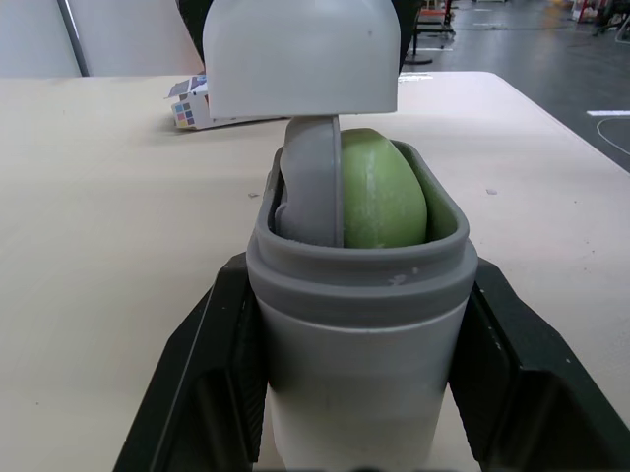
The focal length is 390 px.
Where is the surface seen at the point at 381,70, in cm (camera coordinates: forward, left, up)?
(6.6, -1.1, 2.9)

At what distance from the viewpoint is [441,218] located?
72mm

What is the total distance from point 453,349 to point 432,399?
0.038 ft

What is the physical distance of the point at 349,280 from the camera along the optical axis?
59 millimetres

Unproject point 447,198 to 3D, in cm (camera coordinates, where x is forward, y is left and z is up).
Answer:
(7.3, -2.5, 0.7)

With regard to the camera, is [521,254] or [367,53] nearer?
[367,53]

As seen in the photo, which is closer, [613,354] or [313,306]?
[313,306]

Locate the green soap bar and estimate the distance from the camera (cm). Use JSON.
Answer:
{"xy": [381, 191], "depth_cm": 6.9}

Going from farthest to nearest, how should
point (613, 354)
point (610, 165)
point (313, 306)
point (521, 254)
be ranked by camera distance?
point (610, 165) → point (521, 254) → point (613, 354) → point (313, 306)

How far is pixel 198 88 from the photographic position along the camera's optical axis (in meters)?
0.343

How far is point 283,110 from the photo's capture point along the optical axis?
2.57 inches

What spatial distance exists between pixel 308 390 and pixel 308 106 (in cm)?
5.0

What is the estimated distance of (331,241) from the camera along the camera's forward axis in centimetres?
6.8

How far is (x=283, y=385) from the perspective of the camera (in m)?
0.074

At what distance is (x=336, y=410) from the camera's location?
71mm

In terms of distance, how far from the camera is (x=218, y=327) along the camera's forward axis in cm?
6.4

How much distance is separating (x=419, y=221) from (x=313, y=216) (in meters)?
0.020

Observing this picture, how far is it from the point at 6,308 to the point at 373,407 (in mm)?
177

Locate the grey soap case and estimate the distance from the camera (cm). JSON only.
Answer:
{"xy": [359, 324], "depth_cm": 6.0}
